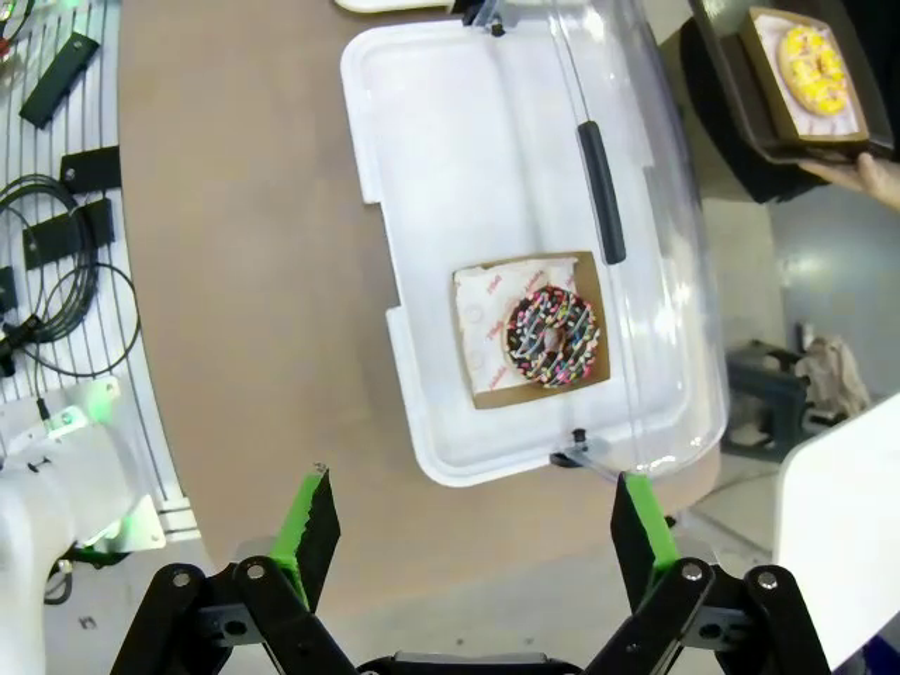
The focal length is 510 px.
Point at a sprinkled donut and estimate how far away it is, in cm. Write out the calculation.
Position in the image: (551, 326)
Edge pixels: (534, 380), (570, 293)
Apparent span = √((570 − 534)² + (380 − 293)²) = 94 px
Actual span ≈ 9.0 cm
Distance from the camera = focal length × actual span / apparent span = 510 × 9.0 / 94 = 48.8 cm
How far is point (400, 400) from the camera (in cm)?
48.9
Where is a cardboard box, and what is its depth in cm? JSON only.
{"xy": [585, 270], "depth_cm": 48.0}
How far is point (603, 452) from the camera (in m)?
0.503
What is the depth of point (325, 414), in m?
0.478
